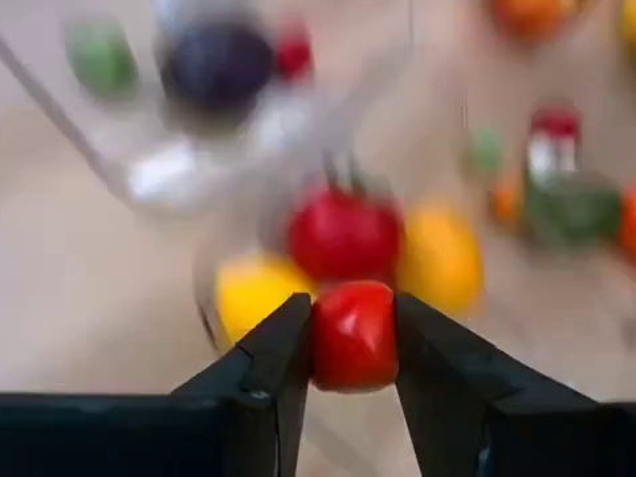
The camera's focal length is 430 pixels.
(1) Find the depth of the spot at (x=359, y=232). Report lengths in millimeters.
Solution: ~231 mm
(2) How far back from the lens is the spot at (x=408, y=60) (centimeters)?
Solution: ~32.2 cm
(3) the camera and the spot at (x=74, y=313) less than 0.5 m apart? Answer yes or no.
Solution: yes
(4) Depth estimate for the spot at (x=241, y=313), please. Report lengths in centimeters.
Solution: ~23.1 cm
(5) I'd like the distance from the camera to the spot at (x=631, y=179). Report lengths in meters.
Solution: ~0.386 m
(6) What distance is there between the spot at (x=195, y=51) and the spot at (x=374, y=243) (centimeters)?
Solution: ~13.8 cm
